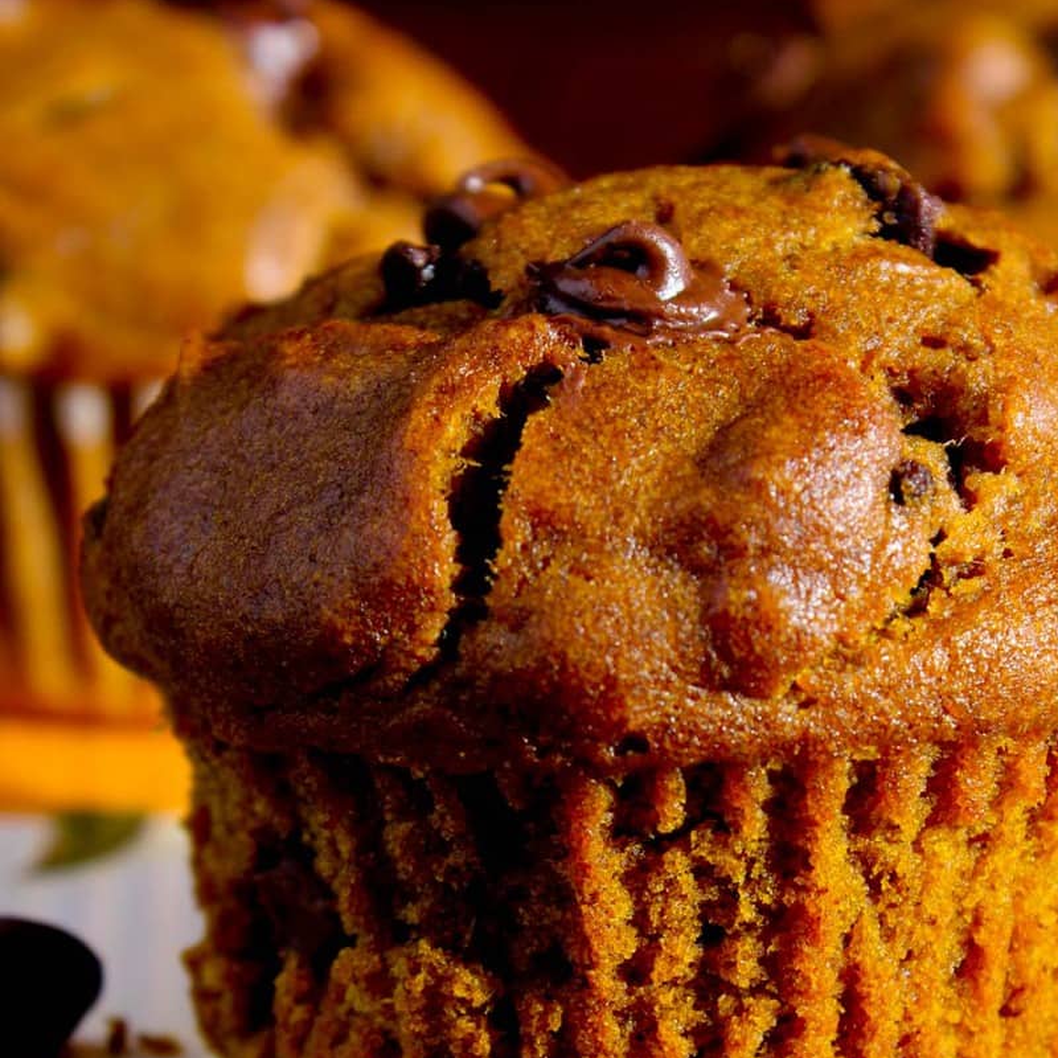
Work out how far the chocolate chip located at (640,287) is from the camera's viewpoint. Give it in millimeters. ~197 millimeters
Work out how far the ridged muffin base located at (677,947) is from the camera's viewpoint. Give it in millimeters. ~200 millimeters
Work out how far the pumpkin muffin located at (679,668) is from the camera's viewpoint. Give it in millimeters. ~187 millimeters
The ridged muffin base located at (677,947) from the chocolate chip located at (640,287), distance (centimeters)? ~4.2 centimeters
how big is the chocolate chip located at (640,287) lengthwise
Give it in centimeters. ~1.4 centimeters
